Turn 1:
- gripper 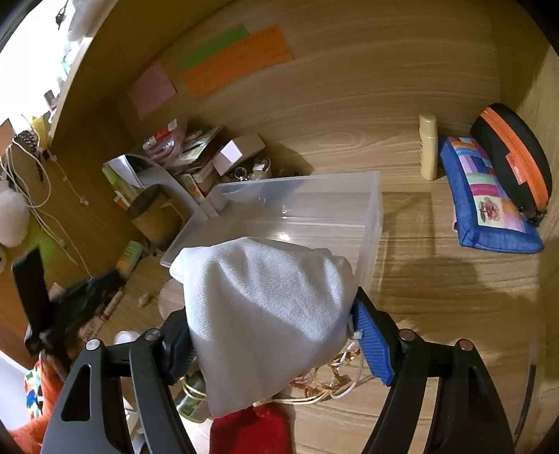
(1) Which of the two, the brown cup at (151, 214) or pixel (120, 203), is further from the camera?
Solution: pixel (120, 203)
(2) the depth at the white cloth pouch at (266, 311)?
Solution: 8.6 cm
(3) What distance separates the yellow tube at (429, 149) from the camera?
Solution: 24.7 cm
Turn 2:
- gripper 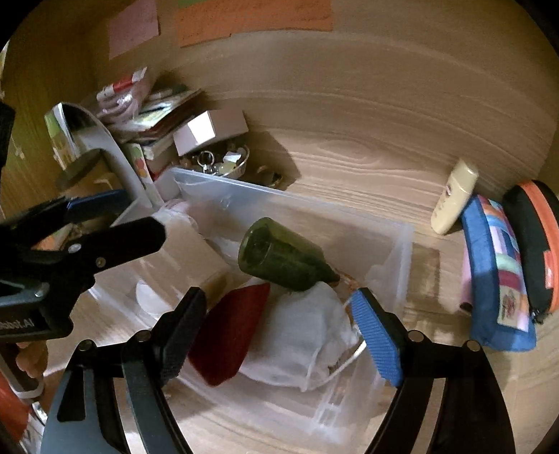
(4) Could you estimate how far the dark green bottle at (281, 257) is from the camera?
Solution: 14.5 cm
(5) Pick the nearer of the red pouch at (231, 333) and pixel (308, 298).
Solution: the red pouch at (231, 333)
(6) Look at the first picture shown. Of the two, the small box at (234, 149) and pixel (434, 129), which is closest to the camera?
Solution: pixel (434, 129)
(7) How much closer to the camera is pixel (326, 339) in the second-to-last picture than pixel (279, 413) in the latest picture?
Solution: 4.6 cm
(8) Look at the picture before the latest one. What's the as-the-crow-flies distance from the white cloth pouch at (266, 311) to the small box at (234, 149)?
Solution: 31.1 cm
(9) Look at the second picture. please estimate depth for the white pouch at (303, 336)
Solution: 12.1 cm
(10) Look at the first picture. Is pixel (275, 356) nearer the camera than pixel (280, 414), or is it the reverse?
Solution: pixel (275, 356)
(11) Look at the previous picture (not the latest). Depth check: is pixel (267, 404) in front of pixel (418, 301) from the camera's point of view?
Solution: yep
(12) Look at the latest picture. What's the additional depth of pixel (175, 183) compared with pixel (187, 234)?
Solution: 10.0 cm
